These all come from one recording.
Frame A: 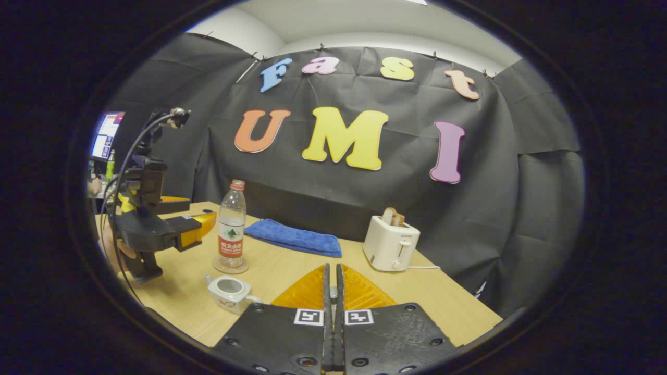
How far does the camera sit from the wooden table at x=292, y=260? About 473 millimeters
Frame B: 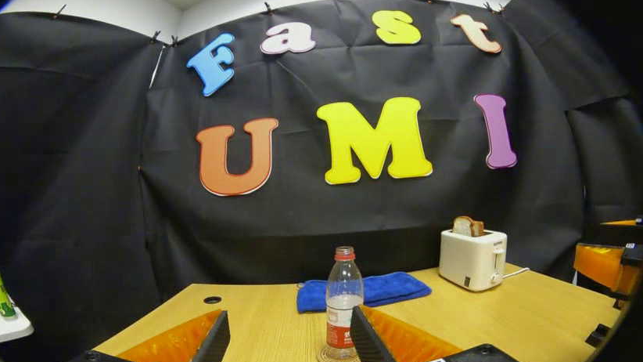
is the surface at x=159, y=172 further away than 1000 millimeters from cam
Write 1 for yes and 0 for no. 0
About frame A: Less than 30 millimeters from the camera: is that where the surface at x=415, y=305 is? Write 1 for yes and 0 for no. 0
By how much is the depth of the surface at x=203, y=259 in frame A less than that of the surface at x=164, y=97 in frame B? 511 millimeters
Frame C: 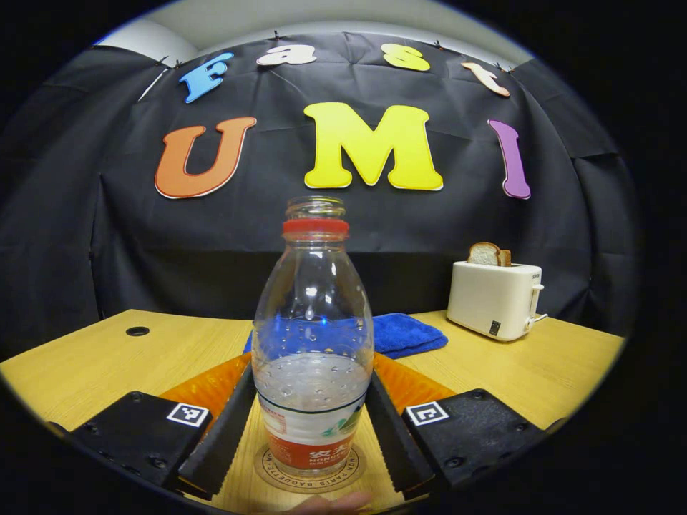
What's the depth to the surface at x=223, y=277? About 457 millimeters
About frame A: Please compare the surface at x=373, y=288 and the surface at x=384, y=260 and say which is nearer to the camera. The surface at x=373, y=288
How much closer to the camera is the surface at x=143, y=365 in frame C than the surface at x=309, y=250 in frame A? 382 millimeters
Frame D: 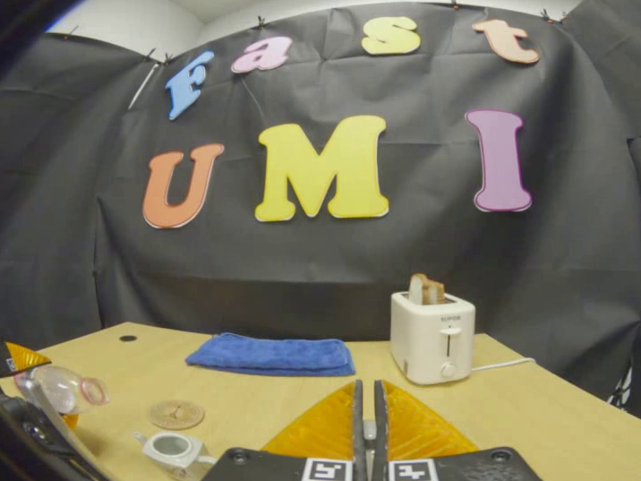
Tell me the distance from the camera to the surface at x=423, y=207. About 664 millimeters
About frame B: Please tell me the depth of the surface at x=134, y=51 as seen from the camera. About 735 millimeters
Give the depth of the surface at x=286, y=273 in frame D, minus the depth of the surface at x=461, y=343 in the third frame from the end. 461 millimeters
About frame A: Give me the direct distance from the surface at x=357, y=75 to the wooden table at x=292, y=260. About 994 millimeters
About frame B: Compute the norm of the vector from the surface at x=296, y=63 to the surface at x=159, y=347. About 946 millimeters
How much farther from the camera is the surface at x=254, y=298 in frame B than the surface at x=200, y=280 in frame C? 132 millimeters
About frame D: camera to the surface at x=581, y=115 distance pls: About 493 millimeters
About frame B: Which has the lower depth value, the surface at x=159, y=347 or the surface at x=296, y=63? The surface at x=159, y=347
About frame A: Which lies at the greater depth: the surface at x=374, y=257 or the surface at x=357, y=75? The surface at x=357, y=75
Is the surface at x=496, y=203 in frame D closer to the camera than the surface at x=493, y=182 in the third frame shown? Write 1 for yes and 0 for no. 0
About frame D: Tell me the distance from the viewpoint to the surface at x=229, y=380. About 509 millimeters
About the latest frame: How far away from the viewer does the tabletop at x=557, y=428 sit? About 215 millimeters
